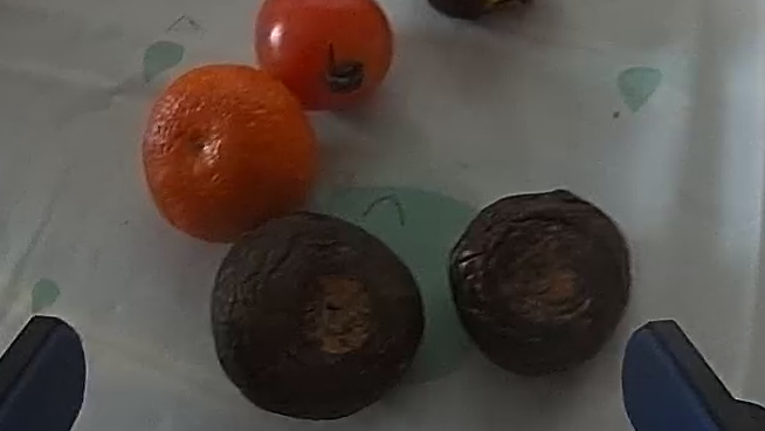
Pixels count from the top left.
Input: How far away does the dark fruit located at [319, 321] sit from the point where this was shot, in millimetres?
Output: 123
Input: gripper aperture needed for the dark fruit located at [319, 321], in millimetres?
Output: 39
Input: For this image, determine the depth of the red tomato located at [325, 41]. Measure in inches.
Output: 6.1
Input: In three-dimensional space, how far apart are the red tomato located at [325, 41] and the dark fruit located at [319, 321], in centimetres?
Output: 6.2
